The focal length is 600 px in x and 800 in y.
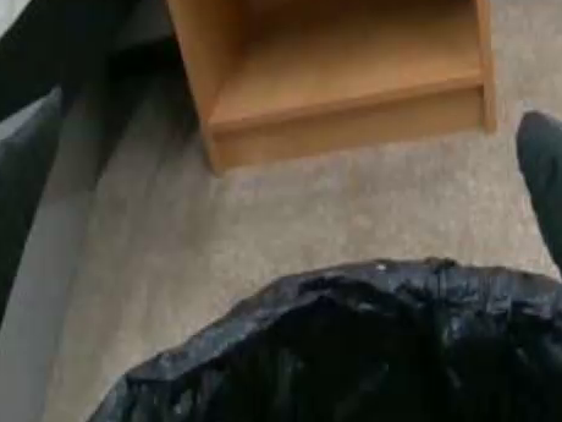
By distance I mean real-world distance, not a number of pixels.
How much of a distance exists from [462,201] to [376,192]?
0.348ft

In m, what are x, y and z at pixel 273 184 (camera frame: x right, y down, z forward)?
(-0.014, -0.030, 0.841)

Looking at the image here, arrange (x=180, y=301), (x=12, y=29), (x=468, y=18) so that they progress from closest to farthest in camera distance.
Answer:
(x=12, y=29) → (x=180, y=301) → (x=468, y=18)

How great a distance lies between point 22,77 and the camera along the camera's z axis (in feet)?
1.927

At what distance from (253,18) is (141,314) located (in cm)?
48.3

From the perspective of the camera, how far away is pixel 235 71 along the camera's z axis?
941 millimetres

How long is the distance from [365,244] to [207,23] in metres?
0.343

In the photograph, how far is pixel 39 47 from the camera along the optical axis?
0.612m

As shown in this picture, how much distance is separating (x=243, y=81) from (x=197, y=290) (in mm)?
282

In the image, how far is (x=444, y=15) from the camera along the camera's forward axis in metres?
0.871

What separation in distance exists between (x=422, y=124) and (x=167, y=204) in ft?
1.218

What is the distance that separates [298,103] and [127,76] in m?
0.498

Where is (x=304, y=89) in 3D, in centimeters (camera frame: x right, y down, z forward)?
(3.2, -13.1, 85.0)

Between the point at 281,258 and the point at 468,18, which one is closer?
the point at 281,258

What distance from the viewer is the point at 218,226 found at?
2.666 feet

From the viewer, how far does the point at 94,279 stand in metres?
0.804

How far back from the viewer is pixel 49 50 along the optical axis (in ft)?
2.079

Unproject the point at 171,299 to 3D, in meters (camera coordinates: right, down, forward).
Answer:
(-0.138, 0.081, 0.745)

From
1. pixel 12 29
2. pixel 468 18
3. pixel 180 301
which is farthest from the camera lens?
pixel 468 18

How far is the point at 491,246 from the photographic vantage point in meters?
0.666

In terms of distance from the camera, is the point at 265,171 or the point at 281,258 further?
the point at 265,171

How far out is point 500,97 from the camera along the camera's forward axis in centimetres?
83.3

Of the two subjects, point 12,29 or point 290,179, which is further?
point 290,179
